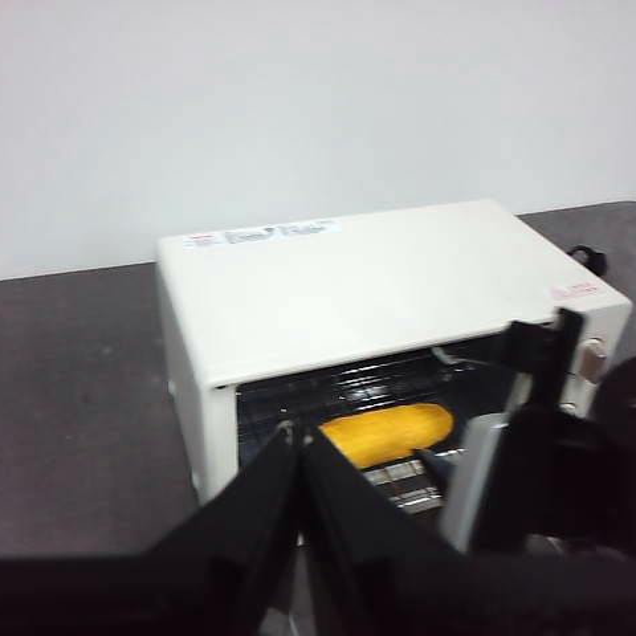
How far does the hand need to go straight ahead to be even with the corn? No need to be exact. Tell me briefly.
The corn: 318 mm.
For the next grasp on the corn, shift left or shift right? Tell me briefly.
My answer: right.
